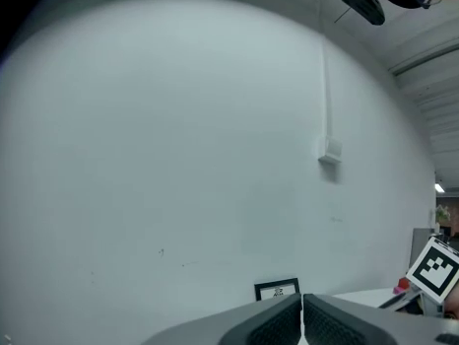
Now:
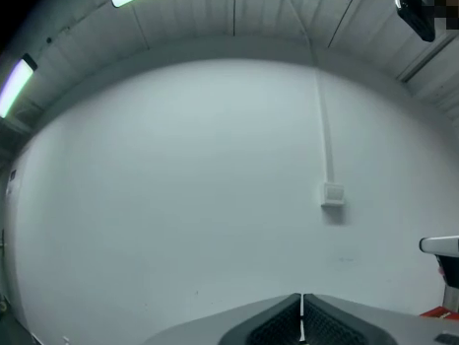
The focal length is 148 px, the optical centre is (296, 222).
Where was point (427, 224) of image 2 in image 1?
[403, 201]
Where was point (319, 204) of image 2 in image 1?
[317, 157]
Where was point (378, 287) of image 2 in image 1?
[362, 252]
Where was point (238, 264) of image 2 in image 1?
[221, 213]
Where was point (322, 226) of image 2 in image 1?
[317, 181]
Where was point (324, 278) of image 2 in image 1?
[317, 237]
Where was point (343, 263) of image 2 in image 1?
[334, 223]
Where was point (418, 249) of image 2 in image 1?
[393, 222]
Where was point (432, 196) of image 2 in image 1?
[407, 178]
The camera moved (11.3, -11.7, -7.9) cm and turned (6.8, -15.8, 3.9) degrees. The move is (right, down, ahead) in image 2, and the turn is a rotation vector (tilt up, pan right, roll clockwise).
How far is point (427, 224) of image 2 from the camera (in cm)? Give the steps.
Match in image 1: (403, 201)
Lens distortion: too large to triangulate
Depth ≈ 77.1 cm
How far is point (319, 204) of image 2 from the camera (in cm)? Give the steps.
Match in image 1: (317, 157)
Lens distortion: small
Corrected for the turn = (317, 157) rotated by (-6.8, 15.8, -3.9) degrees = (355, 170)
Parallax in x = 355 - 319 = 36 px
Pixels from centre = 355 - 296 = 59 px
Depth = (focal length × move right - pixels from centre × move ahead) / parallax = (148 × 11.3 - 59 × (-7.9)) / 36 = (1672.4 - (-466.1)) / 36 = 2138.5 / 36 = 59.4 cm
